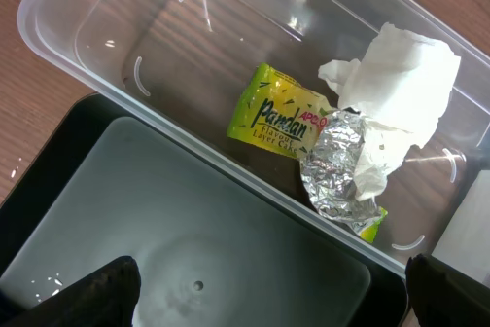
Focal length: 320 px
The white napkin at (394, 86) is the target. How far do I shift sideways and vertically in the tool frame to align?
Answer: 7.6 cm right / 2.6 cm up
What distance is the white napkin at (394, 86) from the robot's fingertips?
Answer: approx. 15.3 cm
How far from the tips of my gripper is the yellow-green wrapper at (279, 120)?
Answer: approx. 14.6 cm
